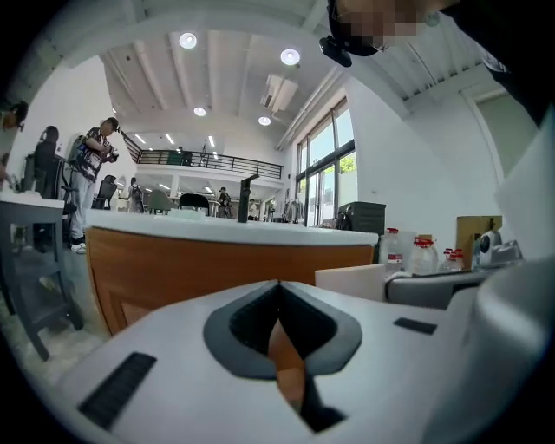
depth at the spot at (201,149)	5.24 metres
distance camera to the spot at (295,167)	5.63 metres
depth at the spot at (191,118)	4.61 metres
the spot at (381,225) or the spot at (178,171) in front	The spot at (381,225)
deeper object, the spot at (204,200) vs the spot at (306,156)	The spot at (306,156)
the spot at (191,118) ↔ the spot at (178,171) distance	2.72 metres
